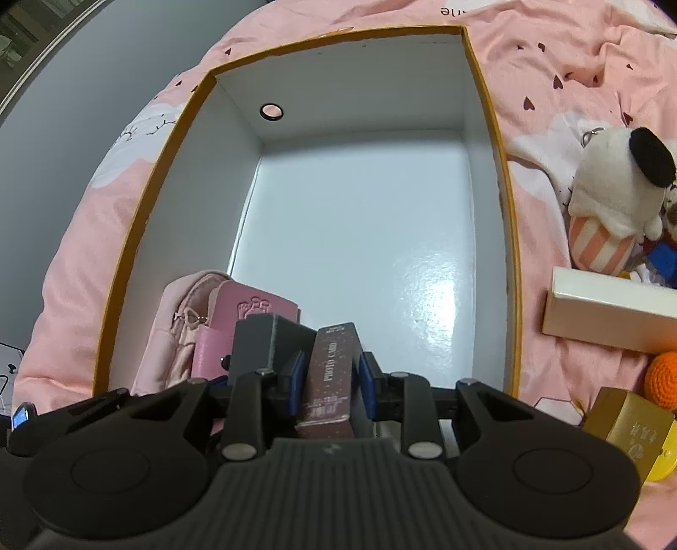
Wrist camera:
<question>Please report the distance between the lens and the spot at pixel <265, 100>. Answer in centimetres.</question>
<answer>About 25.4 centimetres.</answer>
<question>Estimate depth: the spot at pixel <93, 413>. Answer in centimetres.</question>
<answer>About 11.8 centimetres.</answer>
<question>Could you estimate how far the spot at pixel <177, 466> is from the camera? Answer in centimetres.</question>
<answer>About 4.9 centimetres.</answer>
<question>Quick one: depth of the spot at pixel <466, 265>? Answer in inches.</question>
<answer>About 8.7 inches.</answer>
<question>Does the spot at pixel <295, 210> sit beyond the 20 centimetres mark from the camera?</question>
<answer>Yes.</answer>
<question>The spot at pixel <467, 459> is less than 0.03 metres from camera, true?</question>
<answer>No.</answer>
